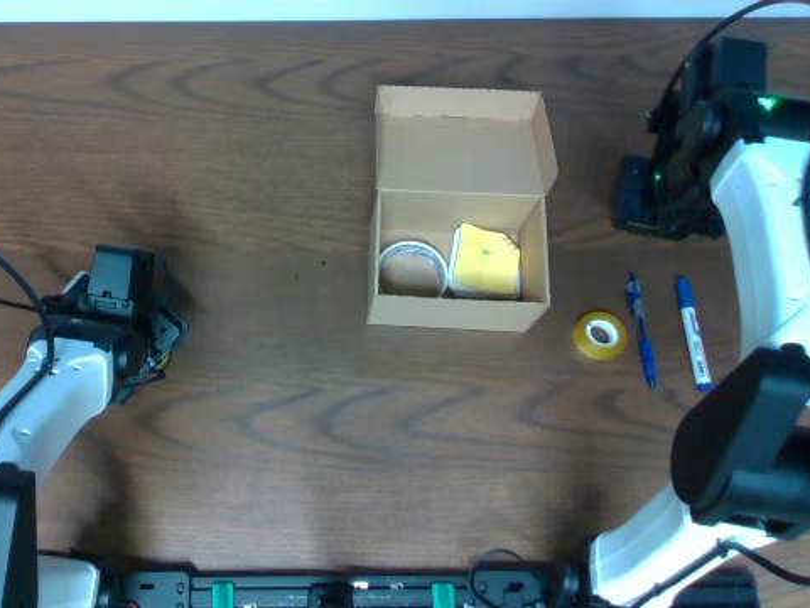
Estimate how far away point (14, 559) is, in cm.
43.6
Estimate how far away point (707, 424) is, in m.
0.486
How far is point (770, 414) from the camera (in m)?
0.440
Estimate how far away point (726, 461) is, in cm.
46.1
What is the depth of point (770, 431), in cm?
44.5
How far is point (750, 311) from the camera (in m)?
0.501
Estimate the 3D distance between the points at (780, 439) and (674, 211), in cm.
29.9
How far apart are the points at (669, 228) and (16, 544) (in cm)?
62.0
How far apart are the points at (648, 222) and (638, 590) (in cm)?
33.1
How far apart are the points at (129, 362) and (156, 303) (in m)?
0.203
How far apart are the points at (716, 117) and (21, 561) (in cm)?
55.9
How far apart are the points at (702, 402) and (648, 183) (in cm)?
28.6
